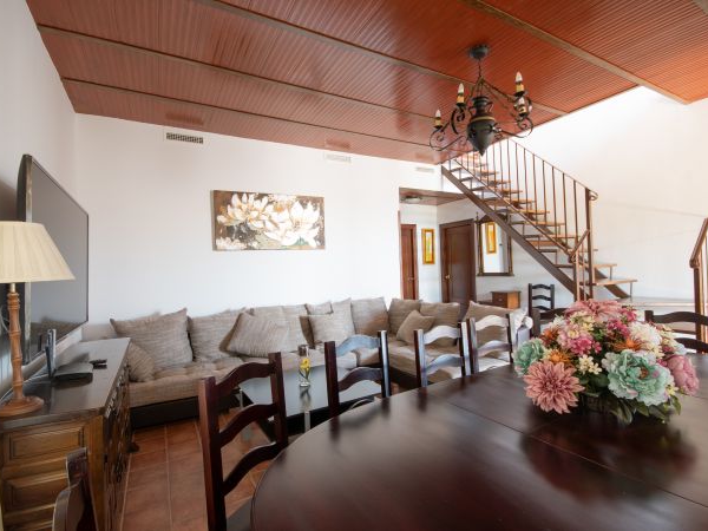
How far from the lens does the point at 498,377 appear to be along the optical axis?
173 cm

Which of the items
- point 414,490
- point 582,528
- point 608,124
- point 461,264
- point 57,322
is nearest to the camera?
point 582,528

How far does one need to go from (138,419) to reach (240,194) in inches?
102

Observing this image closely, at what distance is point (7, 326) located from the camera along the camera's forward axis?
5.05 feet

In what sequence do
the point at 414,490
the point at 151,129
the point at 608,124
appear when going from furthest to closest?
the point at 608,124 → the point at 151,129 → the point at 414,490

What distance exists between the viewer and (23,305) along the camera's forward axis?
1455 mm

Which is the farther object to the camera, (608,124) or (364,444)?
(608,124)

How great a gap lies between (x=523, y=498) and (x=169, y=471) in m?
2.42

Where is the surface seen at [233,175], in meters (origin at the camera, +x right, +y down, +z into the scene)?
(-1.47, -1.09, 4.33)

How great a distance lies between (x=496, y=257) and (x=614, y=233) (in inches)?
78.1

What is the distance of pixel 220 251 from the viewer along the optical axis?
4221mm

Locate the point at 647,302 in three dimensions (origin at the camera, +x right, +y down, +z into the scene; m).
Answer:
(3.77, 0.48, 4.68)

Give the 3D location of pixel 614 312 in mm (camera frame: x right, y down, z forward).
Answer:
(936, 168, 1306)

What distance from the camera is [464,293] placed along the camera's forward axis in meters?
7.48

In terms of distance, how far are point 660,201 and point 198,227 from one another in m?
5.85

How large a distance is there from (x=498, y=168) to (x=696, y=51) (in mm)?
3670

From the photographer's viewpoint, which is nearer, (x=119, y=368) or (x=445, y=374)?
(x=119, y=368)

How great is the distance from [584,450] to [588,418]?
265 mm

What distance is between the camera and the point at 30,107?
216 cm

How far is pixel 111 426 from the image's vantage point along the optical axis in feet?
5.51

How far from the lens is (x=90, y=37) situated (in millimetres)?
2469

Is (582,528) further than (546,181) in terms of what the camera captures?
No

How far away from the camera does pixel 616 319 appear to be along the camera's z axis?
4.21 feet
